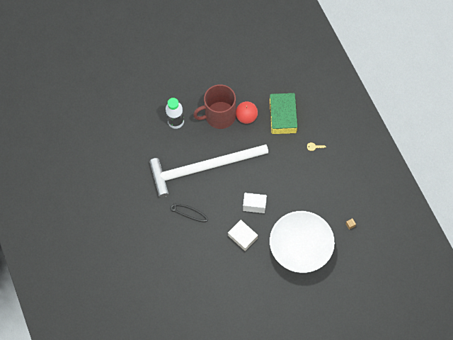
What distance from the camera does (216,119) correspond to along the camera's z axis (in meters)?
2.44

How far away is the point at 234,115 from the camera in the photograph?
247.3 cm

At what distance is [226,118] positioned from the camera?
2.44 meters

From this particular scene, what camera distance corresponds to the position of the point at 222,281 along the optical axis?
7.588 ft

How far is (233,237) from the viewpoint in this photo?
233.6 cm

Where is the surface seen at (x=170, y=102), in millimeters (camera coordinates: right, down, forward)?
(-154, -187, 2397)

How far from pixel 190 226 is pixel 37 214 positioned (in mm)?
428

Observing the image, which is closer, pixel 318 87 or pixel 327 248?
pixel 327 248

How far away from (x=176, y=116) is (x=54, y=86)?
40.2 cm

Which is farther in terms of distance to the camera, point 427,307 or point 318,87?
point 318,87

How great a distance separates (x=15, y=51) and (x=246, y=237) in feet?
3.00

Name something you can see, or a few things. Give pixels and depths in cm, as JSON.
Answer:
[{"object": "block", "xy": [254, 202], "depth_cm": 235.2}]

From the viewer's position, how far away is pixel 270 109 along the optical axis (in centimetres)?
248.0

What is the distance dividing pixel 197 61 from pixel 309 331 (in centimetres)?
86.3

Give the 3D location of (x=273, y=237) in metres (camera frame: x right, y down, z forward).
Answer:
(0.126, 0.181, 2.315)

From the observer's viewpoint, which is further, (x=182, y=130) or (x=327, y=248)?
(x=182, y=130)

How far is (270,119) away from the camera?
8.202ft

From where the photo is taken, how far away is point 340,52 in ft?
8.47
